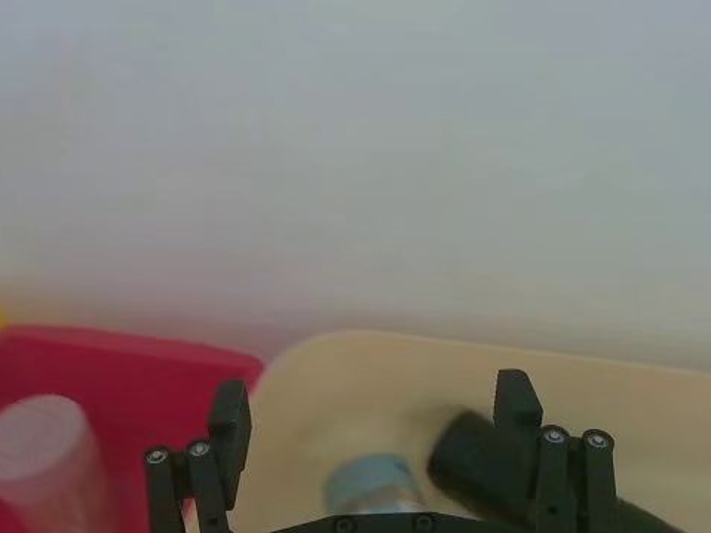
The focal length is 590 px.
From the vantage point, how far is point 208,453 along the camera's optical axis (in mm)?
147

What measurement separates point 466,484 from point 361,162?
18.6 centimetres

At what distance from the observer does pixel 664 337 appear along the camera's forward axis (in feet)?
1.13

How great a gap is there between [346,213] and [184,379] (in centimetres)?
13.5

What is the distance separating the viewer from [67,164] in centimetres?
35.1

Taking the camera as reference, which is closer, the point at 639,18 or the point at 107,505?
the point at 639,18

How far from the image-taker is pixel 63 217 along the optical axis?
0.38 m

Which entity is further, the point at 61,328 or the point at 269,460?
the point at 61,328

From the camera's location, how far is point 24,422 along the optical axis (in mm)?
277

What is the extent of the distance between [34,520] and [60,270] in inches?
7.28

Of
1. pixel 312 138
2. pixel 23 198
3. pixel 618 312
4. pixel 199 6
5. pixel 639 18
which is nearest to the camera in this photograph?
pixel 639 18

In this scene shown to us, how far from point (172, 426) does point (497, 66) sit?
0.28m

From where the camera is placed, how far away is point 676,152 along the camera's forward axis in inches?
10.97

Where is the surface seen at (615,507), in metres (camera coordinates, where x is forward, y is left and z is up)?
(0.132, -0.060, -0.055)

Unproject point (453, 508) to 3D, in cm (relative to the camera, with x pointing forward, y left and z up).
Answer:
(32.9, -5.6, -13.8)

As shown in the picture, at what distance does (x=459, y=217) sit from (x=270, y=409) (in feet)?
0.48

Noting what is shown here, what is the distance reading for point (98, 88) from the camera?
1.039 feet

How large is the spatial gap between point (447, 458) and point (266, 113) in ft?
0.70

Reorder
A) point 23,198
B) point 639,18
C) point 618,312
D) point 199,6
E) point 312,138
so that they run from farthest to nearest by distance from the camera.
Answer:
point 23,198 → point 618,312 → point 312,138 → point 199,6 → point 639,18

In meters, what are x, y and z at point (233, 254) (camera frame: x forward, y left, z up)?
(0.367, 0.077, 0.007)

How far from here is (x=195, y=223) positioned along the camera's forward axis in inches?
14.11

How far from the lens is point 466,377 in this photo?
1.109ft

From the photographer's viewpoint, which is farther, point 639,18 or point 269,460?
point 269,460
